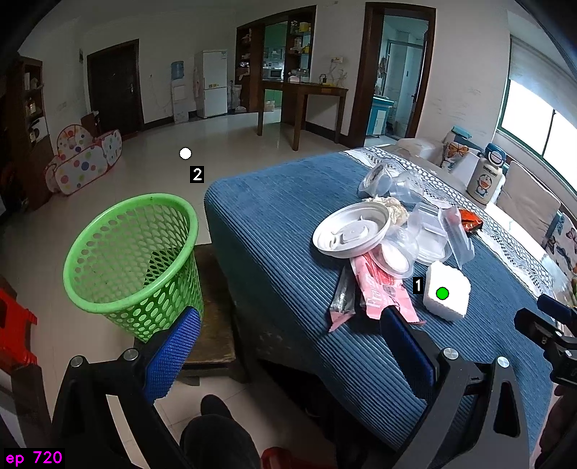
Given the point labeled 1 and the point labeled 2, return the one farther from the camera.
point labeled 2
